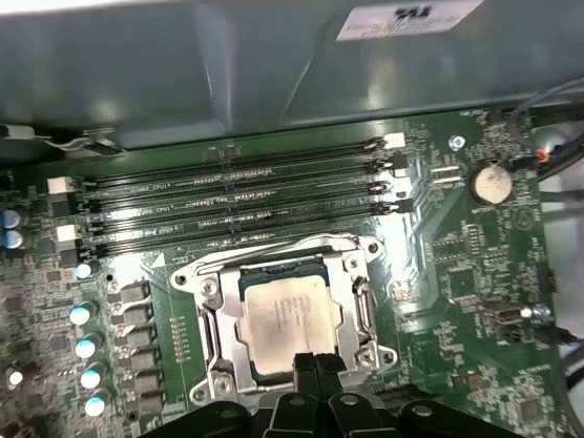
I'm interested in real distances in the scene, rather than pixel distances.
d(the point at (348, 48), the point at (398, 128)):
10.7 centimetres
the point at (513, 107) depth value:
21.1 centimetres
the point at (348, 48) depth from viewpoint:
10.8 centimetres
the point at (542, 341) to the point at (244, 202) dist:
17.3 centimetres
